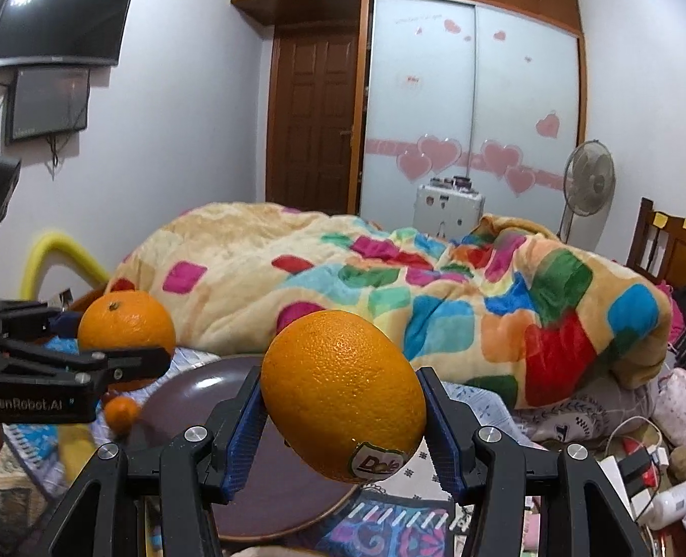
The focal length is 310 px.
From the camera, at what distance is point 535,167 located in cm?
166.0

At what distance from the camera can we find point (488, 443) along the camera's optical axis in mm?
64

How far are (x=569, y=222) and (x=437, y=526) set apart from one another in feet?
6.474

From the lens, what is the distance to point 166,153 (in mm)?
1526

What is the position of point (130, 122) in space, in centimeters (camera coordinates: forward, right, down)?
(117.8, -107.6, -82.0)

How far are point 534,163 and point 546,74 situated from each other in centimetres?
66.5

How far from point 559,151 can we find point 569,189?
605 millimetres

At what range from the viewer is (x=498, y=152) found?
1.703 metres

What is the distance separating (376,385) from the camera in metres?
0.084

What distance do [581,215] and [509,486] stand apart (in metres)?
1.845

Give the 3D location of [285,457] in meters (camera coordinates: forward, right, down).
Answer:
(0.202, -0.043, 0.132)

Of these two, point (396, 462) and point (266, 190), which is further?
point (266, 190)

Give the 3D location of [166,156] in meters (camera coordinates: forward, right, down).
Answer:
(1.528, -1.031, -0.737)

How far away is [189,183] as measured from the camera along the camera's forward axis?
5.920 feet

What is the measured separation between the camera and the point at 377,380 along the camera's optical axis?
0.277 feet

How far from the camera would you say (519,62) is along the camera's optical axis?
1.419 meters

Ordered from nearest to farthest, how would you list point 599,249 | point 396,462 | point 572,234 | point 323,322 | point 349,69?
point 396,462 < point 323,322 < point 599,249 < point 572,234 < point 349,69

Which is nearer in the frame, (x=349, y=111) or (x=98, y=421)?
(x=98, y=421)

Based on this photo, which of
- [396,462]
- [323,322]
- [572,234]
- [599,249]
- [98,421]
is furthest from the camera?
[572,234]

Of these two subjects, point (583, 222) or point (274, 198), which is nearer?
point (583, 222)

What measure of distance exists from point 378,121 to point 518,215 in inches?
43.07

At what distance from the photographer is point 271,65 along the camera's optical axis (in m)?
2.295

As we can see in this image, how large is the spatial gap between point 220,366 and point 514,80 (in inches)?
86.57
